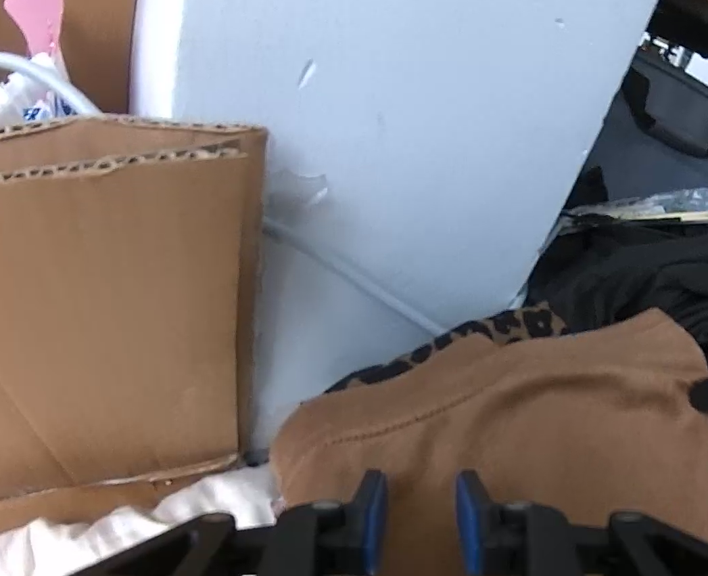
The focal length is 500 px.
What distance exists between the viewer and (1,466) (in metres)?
0.22

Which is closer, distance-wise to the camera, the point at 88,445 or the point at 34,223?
the point at 34,223

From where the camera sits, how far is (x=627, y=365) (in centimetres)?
21.1

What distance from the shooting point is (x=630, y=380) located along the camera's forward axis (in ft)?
0.66

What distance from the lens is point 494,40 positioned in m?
0.19

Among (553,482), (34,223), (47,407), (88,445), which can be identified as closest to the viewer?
(34,223)

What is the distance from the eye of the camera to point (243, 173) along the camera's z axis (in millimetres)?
138

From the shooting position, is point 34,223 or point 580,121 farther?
point 580,121

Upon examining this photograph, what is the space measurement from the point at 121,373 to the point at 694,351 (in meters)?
0.30

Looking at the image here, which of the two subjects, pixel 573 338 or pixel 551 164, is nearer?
pixel 573 338

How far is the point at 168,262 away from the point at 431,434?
0.367 ft

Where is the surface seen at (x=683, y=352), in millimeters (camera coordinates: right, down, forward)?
(184, 32, 232)

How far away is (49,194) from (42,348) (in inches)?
3.11

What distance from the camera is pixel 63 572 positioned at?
19.9 cm

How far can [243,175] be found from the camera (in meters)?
0.14

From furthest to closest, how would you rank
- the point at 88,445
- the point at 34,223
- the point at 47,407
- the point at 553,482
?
1. the point at 88,445
2. the point at 47,407
3. the point at 553,482
4. the point at 34,223

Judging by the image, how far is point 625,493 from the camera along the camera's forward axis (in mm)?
162

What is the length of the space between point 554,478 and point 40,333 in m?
0.20

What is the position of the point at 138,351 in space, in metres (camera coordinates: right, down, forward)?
(-0.089, 0.023, 0.187)

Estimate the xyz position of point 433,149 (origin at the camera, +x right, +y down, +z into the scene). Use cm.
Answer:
(3.5, -6.5, 22.1)

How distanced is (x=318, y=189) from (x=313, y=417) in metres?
0.10

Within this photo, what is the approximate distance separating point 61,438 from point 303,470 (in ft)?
0.47

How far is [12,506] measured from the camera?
8.84 inches
